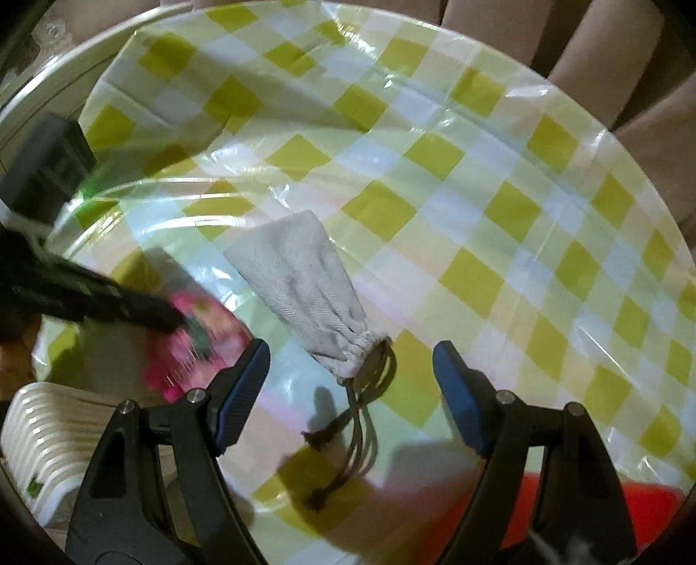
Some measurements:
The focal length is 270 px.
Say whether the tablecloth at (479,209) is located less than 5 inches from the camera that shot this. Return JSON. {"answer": false}
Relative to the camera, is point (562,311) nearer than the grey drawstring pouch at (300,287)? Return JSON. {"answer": false}
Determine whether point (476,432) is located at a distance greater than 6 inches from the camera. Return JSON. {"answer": false}
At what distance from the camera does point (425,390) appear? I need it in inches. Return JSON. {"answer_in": 7}
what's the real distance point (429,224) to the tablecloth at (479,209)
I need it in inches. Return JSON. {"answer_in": 3}
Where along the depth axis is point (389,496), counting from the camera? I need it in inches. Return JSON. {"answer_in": 5}
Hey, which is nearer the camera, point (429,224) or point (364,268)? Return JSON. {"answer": "point (364,268)"}
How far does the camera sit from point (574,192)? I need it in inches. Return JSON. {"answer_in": 9}
